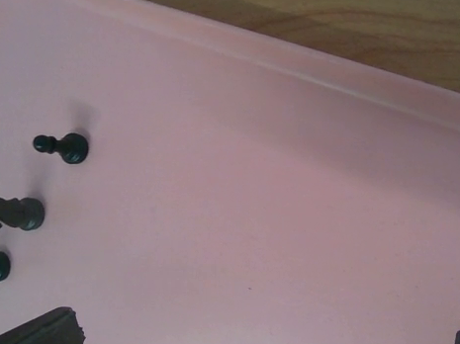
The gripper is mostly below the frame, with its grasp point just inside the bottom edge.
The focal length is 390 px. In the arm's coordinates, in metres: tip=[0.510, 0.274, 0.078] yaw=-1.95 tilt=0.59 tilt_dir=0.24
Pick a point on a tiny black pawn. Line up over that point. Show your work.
Tiny black pawn: pixel (71, 146)
Spot straight below the gripper: (328, 290)
Error right in the image: about -0.125 m
Error up in the image: about 0.061 m
Image right, in the arm's axes = (cos(yaw), sin(yaw)) = (cos(-1.95), sin(-1.95)) = (-0.370, -0.929)
Image up, in the arm's axes = (-sin(yaw), cos(yaw)) = (0.929, -0.370)
Move = error right * image right + error up * image up = -0.125 * (-0.370, -0.929) + 0.061 * (0.929, -0.370) = (0.103, 0.094) m
Target = tip + move = (0.510, 0.274) + (0.103, 0.094) = (0.613, 0.368) m
Distance to move = sqrt(0.103^2 + 0.094^2) = 0.139 m
Lined up to begin with (within 0.02 m)? 0.139 >= 0.02, so no
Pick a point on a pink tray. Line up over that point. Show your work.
Pink tray: pixel (276, 237)
Spot straight below the gripper: (328, 290)
Error right in the image: about -0.021 m
Error up in the image: about 0.020 m
Image right, in the arm's axes = (cos(yaw), sin(yaw)) = (cos(-1.95), sin(-1.95)) = (-0.370, -0.929)
Image up, in the arm's axes = (-sin(yaw), cos(yaw)) = (0.929, -0.370)
Move = error right * image right + error up * image up = -0.021 * (-0.370, -0.929) + 0.020 * (0.929, -0.370) = (0.026, 0.012) m
Target = tip + move = (0.510, 0.274) + (0.026, 0.012) = (0.536, 0.286) m
Distance to move = sqrt(0.026^2 + 0.012^2) = 0.029 m
Lined up to begin with (within 0.02 m)? 0.029 >= 0.02, so no
